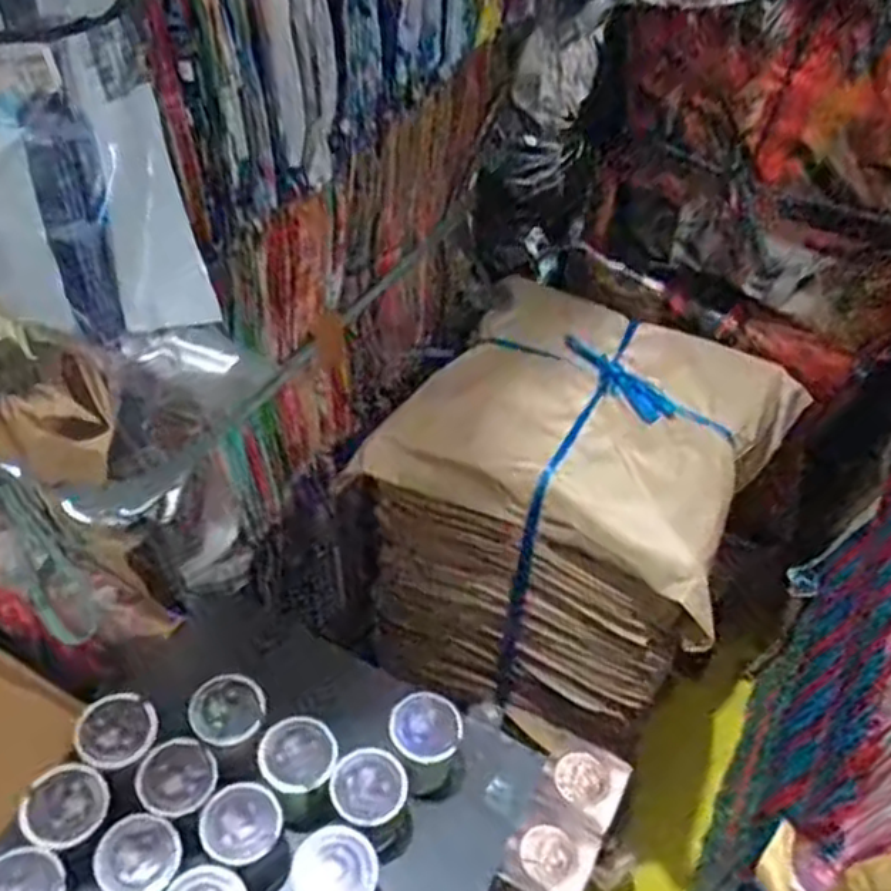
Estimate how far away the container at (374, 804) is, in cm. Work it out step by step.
Opposite edges: (380, 748), (381, 860)
Real size ≈ 8.5 cm
Size in the image = sqrt((381 - 380)^2 + (860 - 748)^2) = 112 px
Focal length ≈ 890 px
Depth = focal length * real size / size in the image = 890 * 8.5 / 112 = 67.5 cm
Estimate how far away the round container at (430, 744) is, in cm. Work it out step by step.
Opposite edges: (425, 691), (425, 798)
Real size ≈ 8.4 cm
Size in the image = 798 - 691 = 107 px
Depth = focal length * real size / size in the image = 890 * 8.4 / 107 = 69.9 cm
